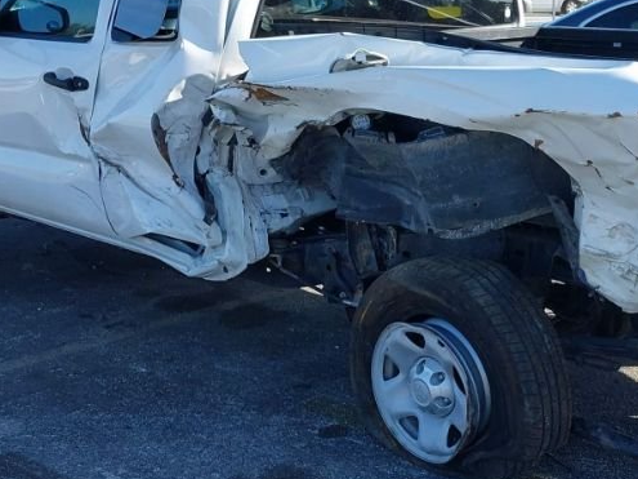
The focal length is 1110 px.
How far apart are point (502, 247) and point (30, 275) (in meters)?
3.47

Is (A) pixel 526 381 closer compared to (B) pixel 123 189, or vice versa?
(A) pixel 526 381

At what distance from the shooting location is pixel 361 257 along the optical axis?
4.64 metres

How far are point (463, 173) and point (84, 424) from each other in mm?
1915

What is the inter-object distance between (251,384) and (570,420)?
169cm

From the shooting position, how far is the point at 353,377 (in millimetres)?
4347

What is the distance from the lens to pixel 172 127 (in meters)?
4.60

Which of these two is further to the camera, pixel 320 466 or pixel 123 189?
pixel 123 189

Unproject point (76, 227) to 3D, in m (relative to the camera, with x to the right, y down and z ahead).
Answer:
(-1.17, -0.06, 5.42)

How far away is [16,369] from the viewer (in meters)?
5.24

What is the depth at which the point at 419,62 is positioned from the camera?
3867 mm

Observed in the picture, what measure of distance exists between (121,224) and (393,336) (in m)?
1.53

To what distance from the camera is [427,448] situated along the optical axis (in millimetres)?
4102

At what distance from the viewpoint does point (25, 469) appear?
422 centimetres

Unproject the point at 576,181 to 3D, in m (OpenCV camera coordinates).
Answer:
(0.82, -0.18, 3.49)

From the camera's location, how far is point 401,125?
4305 mm

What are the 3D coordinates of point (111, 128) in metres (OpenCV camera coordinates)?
(-0.90, -0.48, 4.87)

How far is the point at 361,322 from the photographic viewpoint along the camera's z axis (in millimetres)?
4253

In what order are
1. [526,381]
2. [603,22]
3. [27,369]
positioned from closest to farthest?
[526,381]
[27,369]
[603,22]

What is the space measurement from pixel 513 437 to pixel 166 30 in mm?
2251

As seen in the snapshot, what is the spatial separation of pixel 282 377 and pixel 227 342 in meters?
0.55

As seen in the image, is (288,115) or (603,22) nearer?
(288,115)

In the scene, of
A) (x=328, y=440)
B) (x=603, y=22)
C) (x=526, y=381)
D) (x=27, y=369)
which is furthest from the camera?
(x=603, y=22)
